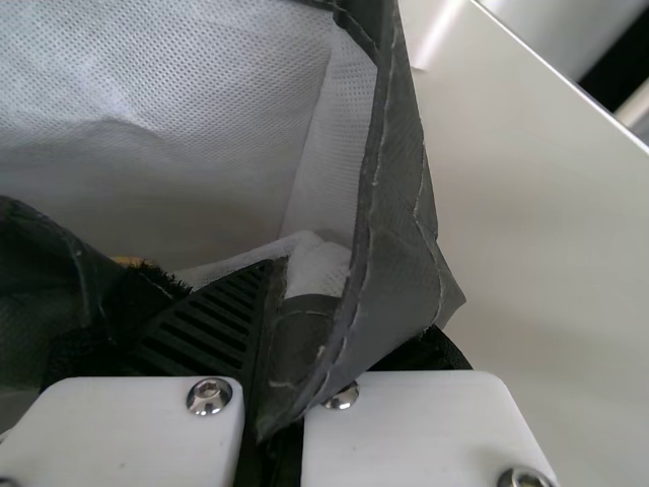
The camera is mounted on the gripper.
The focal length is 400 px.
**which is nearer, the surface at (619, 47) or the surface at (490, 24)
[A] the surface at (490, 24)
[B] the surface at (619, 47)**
A

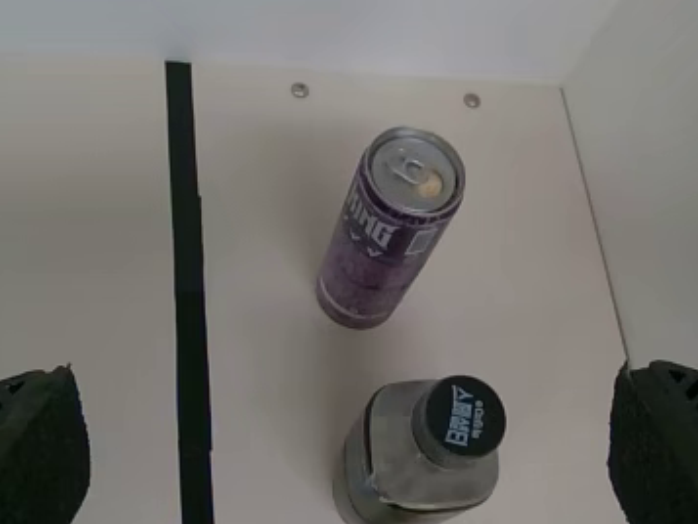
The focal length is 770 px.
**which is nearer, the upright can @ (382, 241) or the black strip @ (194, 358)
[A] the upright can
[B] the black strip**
A

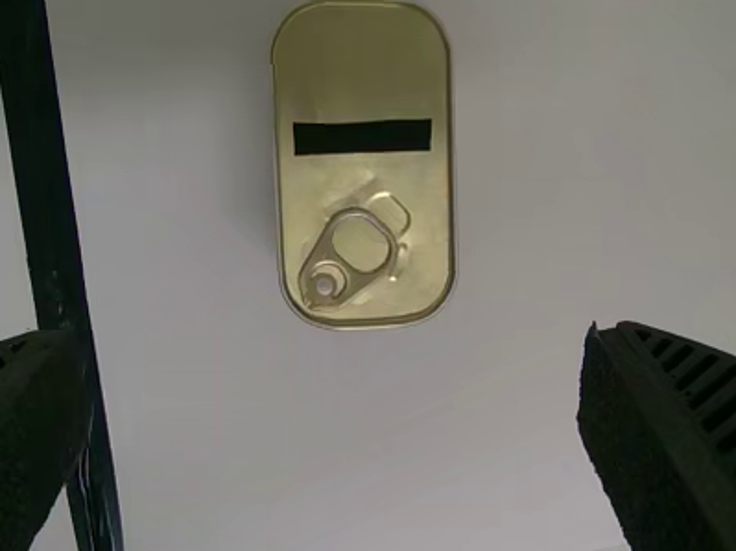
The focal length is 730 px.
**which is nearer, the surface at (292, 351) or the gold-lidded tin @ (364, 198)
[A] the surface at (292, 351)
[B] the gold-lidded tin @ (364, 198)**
B

